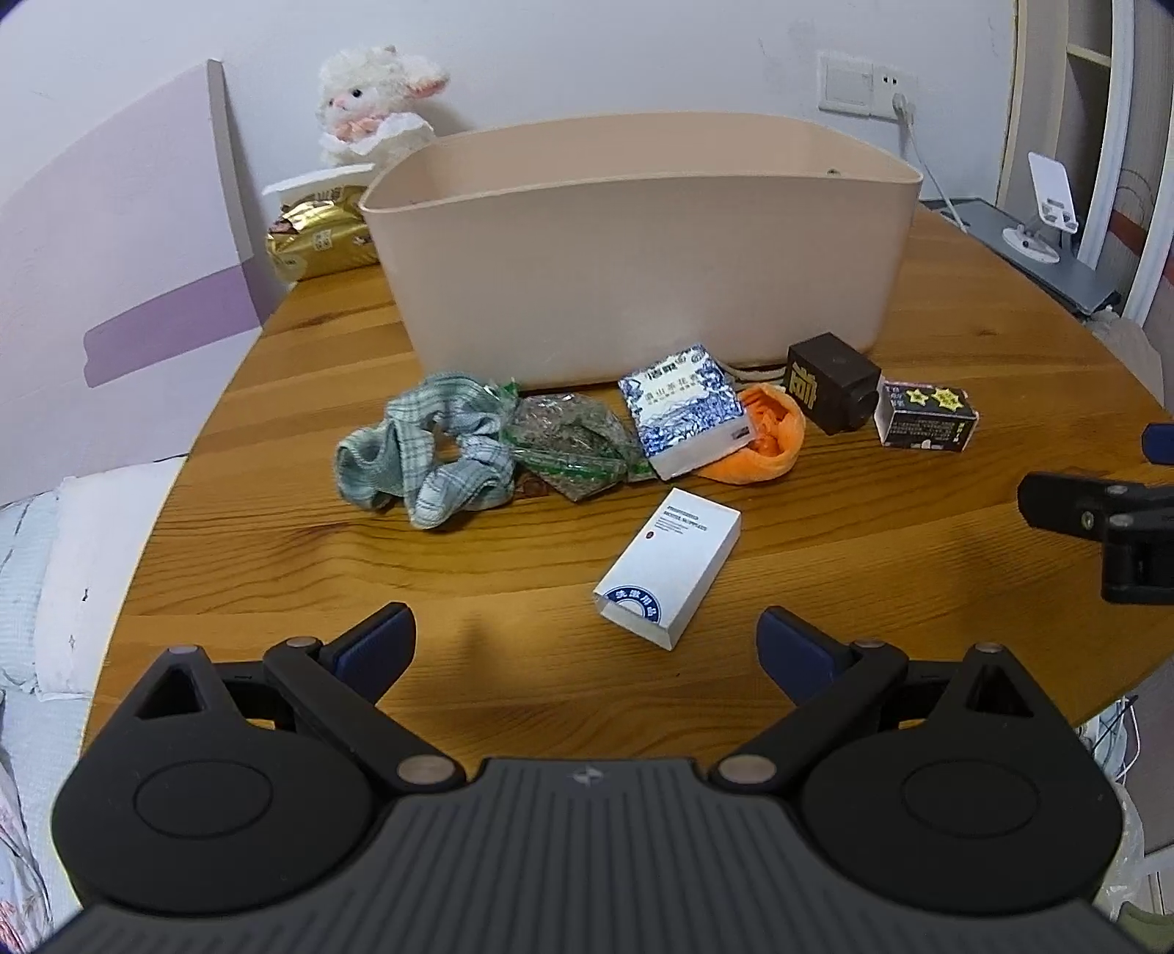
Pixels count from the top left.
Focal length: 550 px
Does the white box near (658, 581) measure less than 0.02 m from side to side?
nope
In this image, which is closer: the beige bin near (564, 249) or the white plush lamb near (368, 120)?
the beige bin
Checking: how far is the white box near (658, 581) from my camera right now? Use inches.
around 7.6 in
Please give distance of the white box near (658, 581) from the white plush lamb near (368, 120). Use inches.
around 22.4 in
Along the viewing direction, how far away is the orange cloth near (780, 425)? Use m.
around 0.228 m
